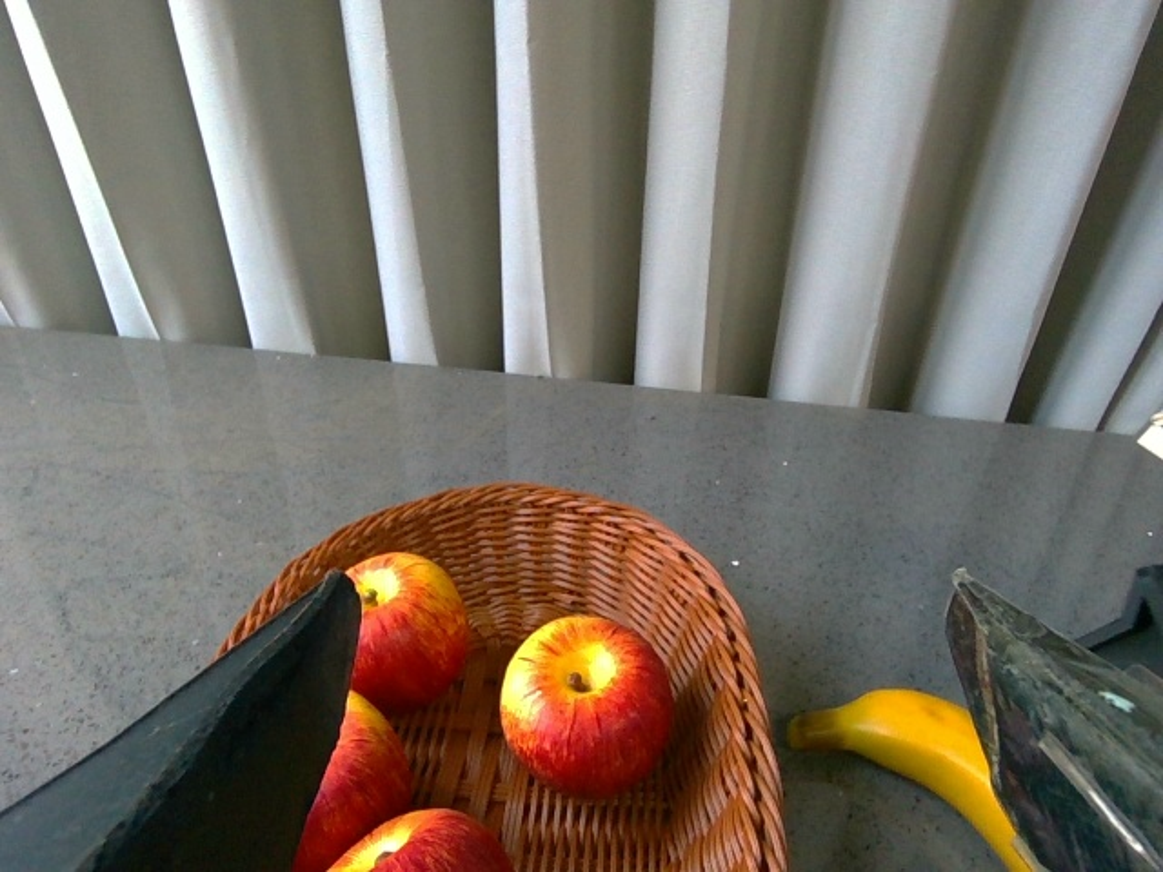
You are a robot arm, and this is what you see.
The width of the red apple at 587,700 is 6.9 centimeters.
